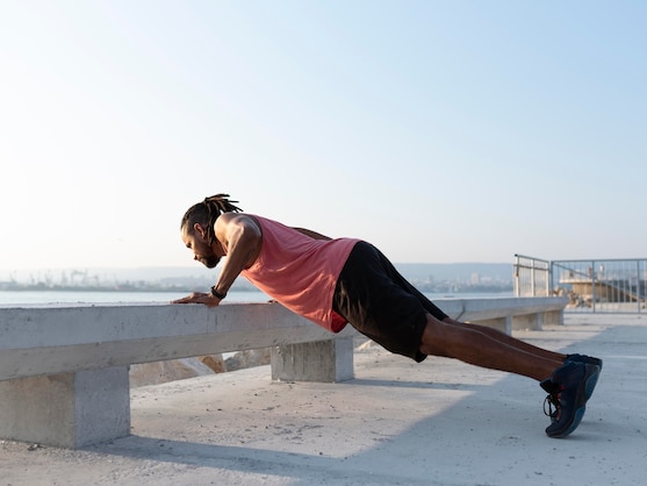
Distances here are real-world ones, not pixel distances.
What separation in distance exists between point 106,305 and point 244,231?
70 centimetres

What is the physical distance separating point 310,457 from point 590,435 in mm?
1367

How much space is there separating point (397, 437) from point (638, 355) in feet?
16.0

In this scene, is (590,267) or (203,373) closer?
(203,373)

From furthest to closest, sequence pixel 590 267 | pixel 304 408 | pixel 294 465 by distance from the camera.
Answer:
pixel 590 267, pixel 304 408, pixel 294 465

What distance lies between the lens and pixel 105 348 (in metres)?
3.04

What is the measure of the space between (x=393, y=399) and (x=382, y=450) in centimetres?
147

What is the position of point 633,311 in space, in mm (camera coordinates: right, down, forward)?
(7399, 1622, 17221)

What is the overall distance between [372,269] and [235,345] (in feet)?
3.46

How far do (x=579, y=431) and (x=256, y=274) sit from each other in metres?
1.73

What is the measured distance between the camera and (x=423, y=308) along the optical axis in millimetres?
3215

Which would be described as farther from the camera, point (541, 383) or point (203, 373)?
point (203, 373)

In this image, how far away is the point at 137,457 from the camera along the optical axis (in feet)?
9.88

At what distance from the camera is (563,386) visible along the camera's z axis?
3.22m

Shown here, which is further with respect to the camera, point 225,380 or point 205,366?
point 205,366

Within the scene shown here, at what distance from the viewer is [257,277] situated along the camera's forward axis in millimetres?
3544

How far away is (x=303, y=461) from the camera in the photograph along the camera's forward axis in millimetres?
2893

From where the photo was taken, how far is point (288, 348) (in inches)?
213

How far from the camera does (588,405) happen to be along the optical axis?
425cm

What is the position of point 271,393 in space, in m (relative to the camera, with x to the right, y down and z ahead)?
(-0.35, 0.99, 4.77)

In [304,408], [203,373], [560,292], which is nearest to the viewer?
[304,408]

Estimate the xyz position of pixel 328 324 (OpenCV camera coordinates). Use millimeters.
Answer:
(22, 385, 3400)

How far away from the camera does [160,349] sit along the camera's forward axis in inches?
134
